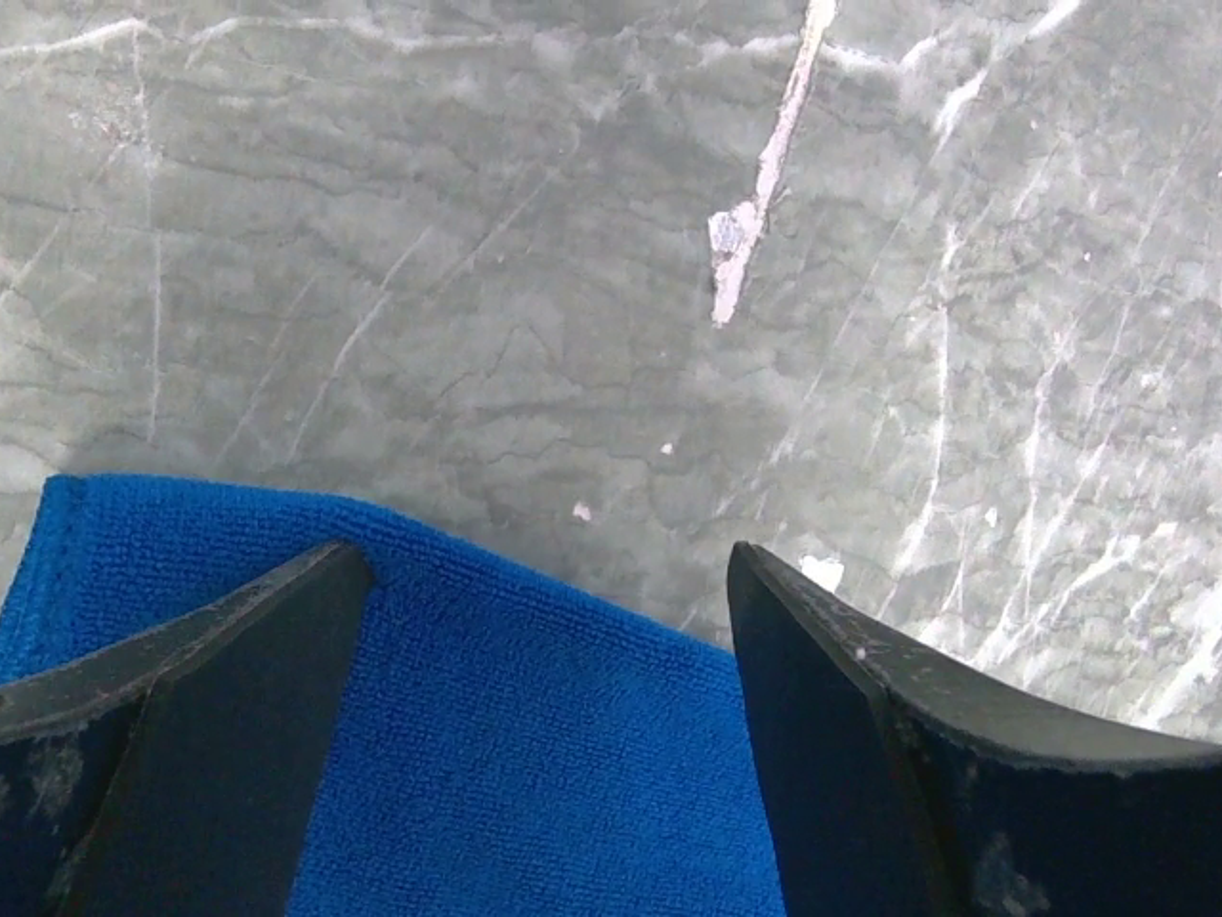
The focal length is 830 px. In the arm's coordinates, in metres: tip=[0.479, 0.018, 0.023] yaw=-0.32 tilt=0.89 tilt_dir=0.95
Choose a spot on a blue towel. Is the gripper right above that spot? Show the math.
Blue towel: pixel (537, 784)
Where the gripper would land: (513, 546)
Offset right in the image: about 0.005 m
Offset up in the image: about -0.050 m
Image right, in the arm's axes = (cos(yaw), sin(yaw)) = (cos(-0.32), sin(-0.32)) = (0.949, -0.315)
Image up, in the arm's axes = (-sin(yaw), cos(yaw)) = (0.315, 0.949)
Move = offset right * image right + offset up * image up = 0.005 * (0.949, -0.315) + (-0.050) * (0.315, 0.949) = (-0.011, -0.049) m
Target = tip + move = (0.479, 0.018) + (-0.011, -0.049) = (0.468, -0.031) m
Distance to move = sqrt((-0.011)^2 + (-0.049)^2) = 0.050 m
Lined up (within 0.02 m)? 0.050 >= 0.02, so no
